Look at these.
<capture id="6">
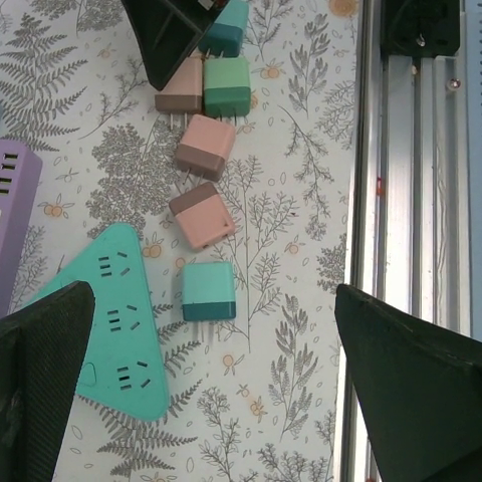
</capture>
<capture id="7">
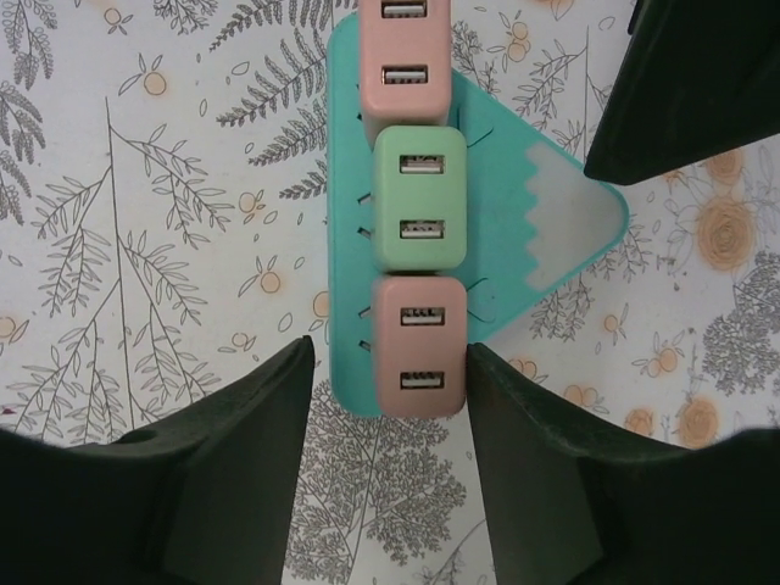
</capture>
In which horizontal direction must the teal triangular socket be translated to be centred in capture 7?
Left.
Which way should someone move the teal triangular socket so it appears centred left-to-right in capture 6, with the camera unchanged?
Right.
